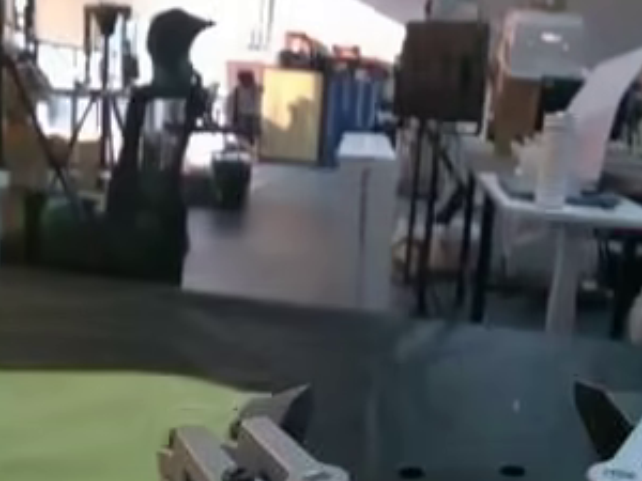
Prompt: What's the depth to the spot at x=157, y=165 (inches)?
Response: 85.8

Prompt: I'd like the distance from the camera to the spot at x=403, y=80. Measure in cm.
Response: 236.4

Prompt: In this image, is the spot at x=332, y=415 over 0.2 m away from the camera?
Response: yes

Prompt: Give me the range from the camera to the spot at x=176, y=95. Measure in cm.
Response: 211.2

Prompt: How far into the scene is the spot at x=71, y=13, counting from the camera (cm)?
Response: 639.8

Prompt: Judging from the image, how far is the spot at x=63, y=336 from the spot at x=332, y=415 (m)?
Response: 0.250

